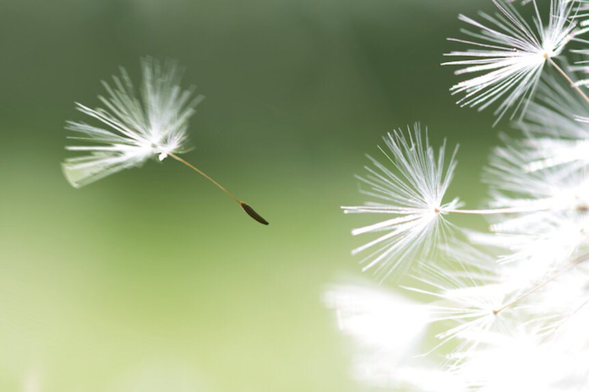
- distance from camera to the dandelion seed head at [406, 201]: 4.7 centimetres.
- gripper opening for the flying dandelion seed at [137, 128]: 1.0 centimetres.
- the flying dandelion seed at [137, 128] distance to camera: 5.2 centimetres.
